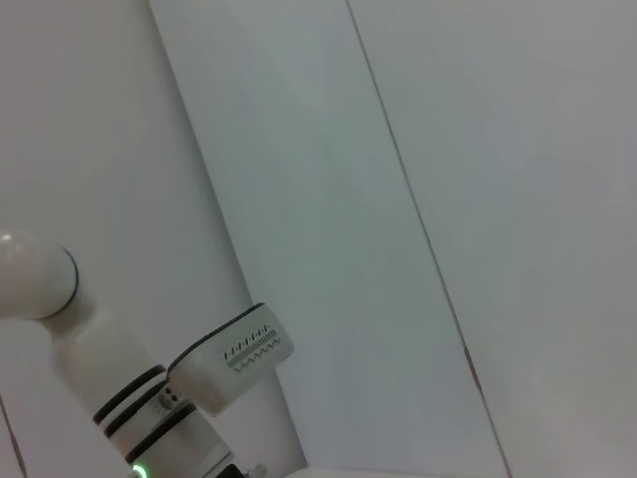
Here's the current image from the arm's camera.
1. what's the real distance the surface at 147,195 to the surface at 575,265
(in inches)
Looks like 25.3 in.
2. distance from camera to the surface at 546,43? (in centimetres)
About 61.3 cm.
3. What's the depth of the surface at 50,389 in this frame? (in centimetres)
92.9 cm from the camera.
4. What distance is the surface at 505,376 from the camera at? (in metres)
Roughly 0.744 m.
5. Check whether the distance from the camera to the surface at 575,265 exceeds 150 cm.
nope
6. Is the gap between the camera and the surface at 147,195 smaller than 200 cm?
yep
